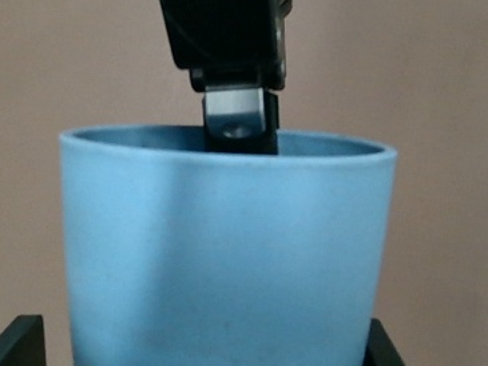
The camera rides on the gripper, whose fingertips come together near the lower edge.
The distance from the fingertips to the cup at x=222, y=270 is 8 cm.
